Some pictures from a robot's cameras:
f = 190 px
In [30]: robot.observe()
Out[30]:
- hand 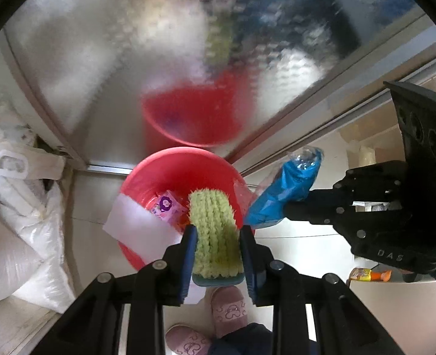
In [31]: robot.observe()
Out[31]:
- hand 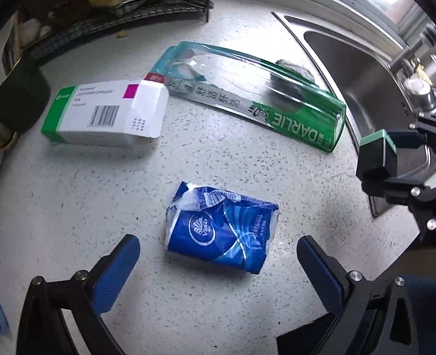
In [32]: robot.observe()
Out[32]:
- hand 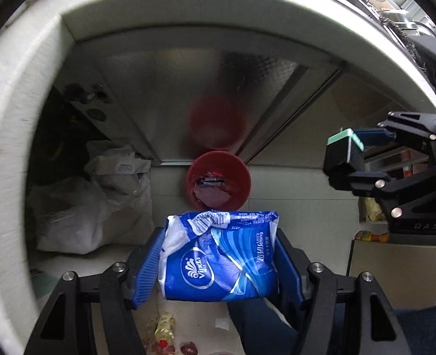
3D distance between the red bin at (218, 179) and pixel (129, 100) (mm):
524
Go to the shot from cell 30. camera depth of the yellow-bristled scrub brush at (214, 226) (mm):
113
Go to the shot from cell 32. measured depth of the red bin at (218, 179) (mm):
768
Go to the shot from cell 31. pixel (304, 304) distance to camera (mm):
140
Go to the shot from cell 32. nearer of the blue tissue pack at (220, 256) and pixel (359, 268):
blue tissue pack at (220, 256)
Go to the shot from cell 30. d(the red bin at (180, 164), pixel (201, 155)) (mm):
52
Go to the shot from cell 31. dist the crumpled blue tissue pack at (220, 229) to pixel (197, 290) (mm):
62
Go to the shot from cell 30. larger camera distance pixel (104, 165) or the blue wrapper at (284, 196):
pixel (104, 165)
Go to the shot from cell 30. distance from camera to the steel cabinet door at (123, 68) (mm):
129
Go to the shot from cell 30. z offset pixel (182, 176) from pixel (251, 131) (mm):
101
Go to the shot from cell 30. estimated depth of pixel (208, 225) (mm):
114
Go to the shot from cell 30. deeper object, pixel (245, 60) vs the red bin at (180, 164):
red bin at (180, 164)
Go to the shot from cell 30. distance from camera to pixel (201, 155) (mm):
280
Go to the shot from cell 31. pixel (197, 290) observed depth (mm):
137
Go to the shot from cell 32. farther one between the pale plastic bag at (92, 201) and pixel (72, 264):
pale plastic bag at (92, 201)
